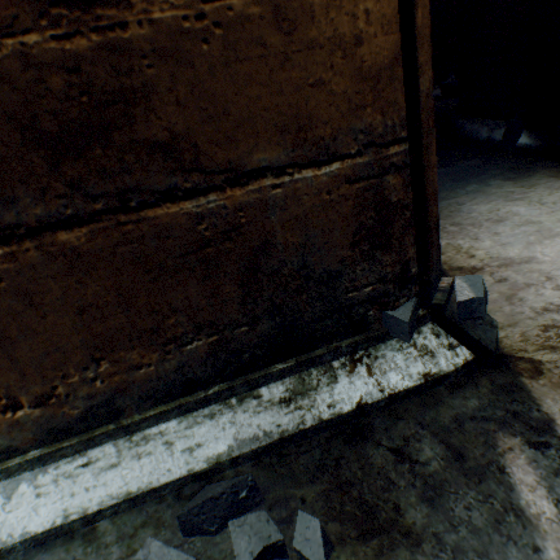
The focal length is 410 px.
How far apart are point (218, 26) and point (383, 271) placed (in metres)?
0.62

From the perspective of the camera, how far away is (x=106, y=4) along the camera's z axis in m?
0.66

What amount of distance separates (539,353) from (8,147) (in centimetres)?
129

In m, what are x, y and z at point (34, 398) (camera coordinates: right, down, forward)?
(-0.51, 0.25, 0.90)

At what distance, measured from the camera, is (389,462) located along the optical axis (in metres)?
0.92

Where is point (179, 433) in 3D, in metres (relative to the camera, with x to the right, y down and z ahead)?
(-0.23, 0.35, 0.98)

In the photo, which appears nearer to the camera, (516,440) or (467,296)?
(516,440)

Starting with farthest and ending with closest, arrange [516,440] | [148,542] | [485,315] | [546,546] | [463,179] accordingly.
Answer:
[463,179] > [485,315] > [516,440] > [148,542] > [546,546]

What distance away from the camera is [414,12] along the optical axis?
780 millimetres

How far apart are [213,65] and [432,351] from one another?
0.84 metres

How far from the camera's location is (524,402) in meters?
0.97

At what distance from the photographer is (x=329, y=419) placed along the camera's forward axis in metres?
1.02

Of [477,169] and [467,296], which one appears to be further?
[477,169]

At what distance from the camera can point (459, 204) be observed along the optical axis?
2.16 meters

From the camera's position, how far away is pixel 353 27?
77 centimetres

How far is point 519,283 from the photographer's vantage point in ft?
4.60

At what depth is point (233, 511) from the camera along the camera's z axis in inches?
34.5

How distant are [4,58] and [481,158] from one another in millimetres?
2871

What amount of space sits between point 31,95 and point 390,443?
38.8 inches

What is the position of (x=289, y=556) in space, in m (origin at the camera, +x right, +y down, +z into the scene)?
(0.02, 0.52, 0.79)

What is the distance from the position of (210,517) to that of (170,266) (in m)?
0.51

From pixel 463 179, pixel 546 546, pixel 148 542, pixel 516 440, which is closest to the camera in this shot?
pixel 546 546
